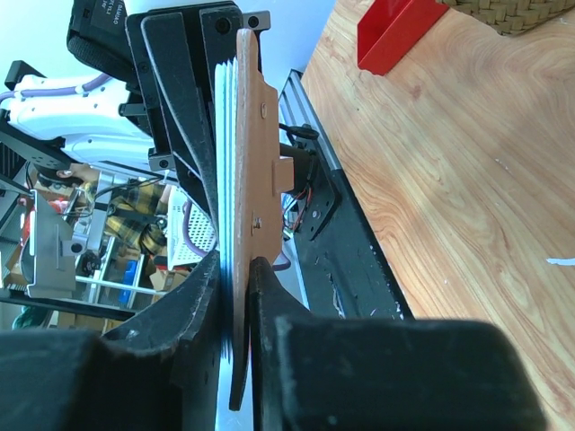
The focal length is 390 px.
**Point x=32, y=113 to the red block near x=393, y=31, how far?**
~39 centimeters

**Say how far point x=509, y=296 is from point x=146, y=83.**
~24 centimeters

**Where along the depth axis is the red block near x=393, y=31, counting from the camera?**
~37 centimeters

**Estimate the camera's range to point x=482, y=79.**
~29 centimeters

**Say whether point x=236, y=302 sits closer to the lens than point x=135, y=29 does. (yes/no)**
yes

